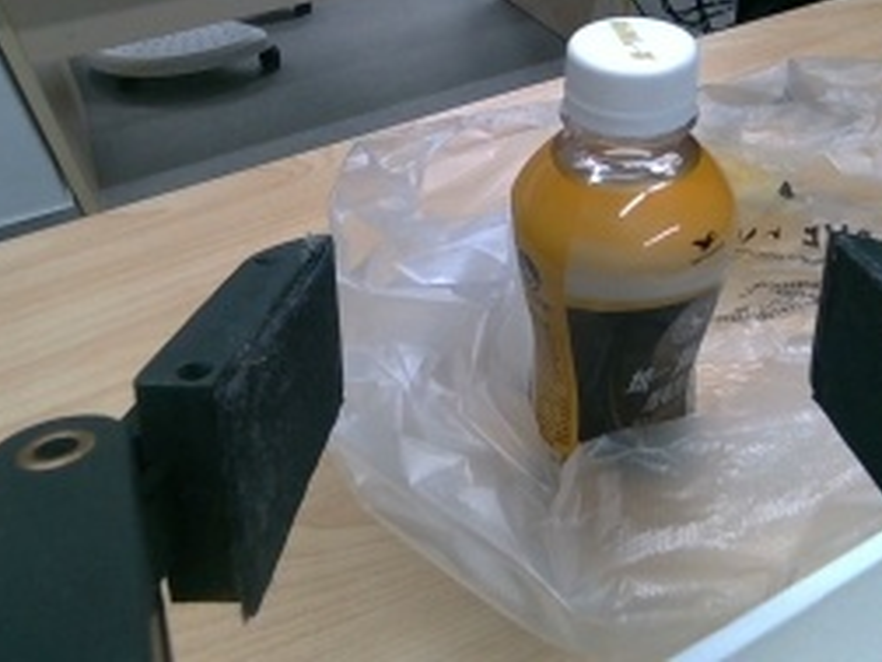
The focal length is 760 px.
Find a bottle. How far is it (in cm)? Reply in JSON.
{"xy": [621, 194], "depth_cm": 17.6}
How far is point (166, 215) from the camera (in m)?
0.410
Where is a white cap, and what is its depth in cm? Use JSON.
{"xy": [631, 57], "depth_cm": 16.5}
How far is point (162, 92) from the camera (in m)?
1.794
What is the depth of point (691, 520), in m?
0.166
